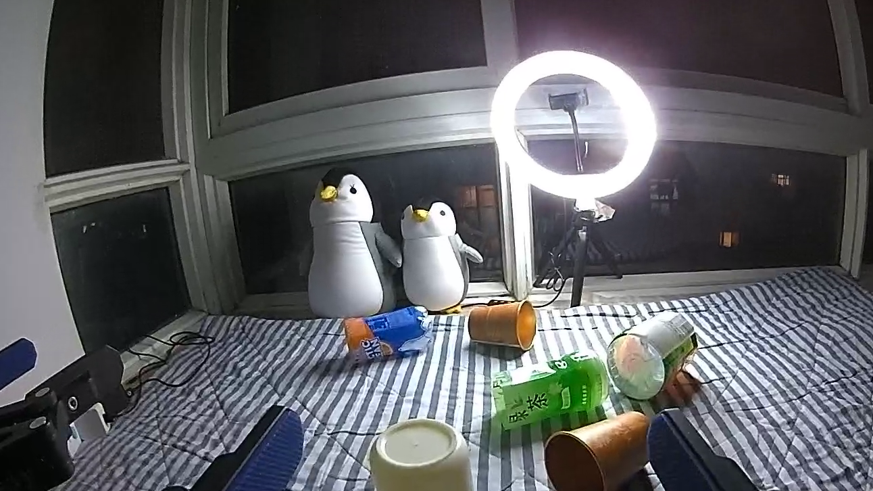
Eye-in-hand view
Operator: Measure the width of the green bottle seen at [550, 389] from the image.
(a) 2.1 cm
(b) 3.7 cm
(c) 6.3 cm
Robot: c
Operator: Distance of the blue-orange packet seen at [387, 334] from the lens?
(a) 30.7 cm
(b) 59.7 cm
Robot: b
Operator: Which is at a greater distance from the camera, the cream cup seen at [423, 489] or the striped bedspread seen at [809, 416]?
(a) the cream cup
(b) the striped bedspread
Robot: b
